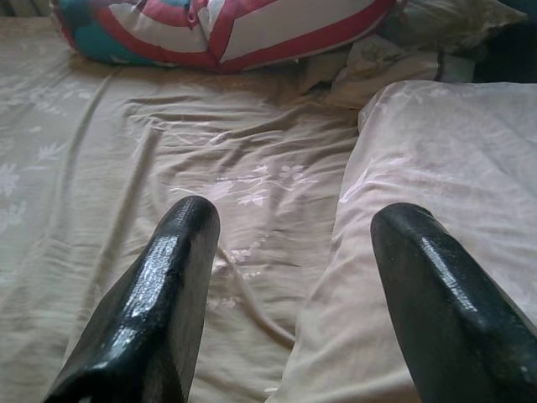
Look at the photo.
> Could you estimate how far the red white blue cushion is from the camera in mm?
761 mm
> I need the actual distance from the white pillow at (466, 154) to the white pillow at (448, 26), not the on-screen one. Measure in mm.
431 mm
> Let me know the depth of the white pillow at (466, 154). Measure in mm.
428 mm
